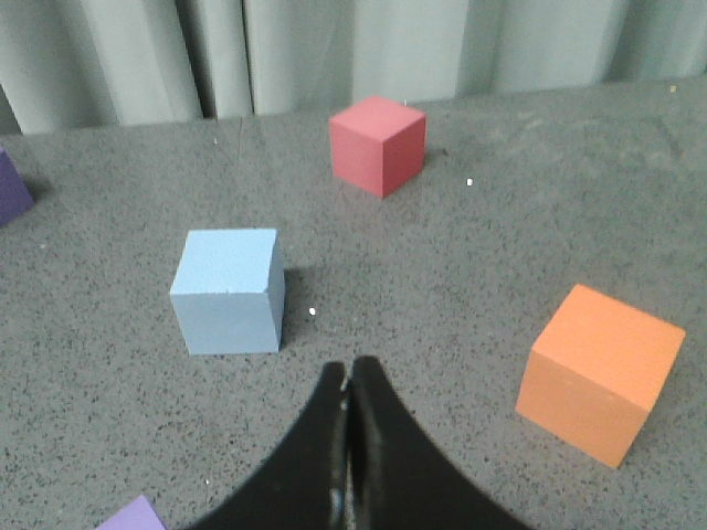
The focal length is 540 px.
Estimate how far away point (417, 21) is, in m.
0.579
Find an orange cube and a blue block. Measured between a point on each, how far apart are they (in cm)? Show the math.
Orange cube: at (602, 358), depth ≈ 27.6 cm
Blue block: at (227, 293), depth ≈ 32.4 cm
Gap in the image plane ≈ 20.3 cm
Depth gap = 32.4 - 27.6 = 4.8 cm
Total distance = sqrt(gap in the image plane^2 + depth gap^2) = sqrt(20.3^2 + 4.8^2) = 20.9 cm
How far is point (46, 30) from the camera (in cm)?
55.5
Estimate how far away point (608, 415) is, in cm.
27.5
